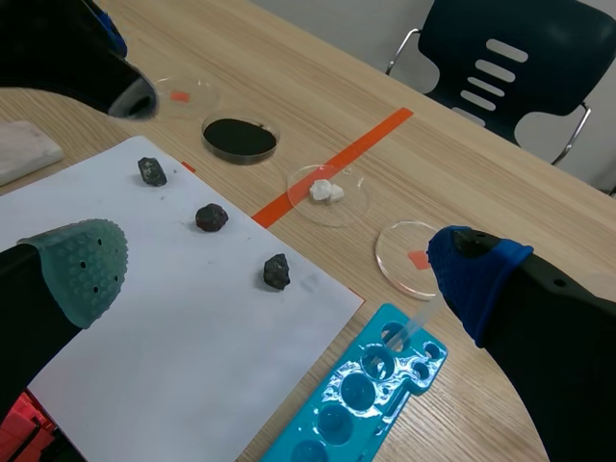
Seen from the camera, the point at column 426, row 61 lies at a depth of 1.404 metres.
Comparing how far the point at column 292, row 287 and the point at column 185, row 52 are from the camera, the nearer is the point at column 292, row 287.
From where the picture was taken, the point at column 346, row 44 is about 1.612 metres away.
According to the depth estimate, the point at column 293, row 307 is 0.314 metres from the camera.
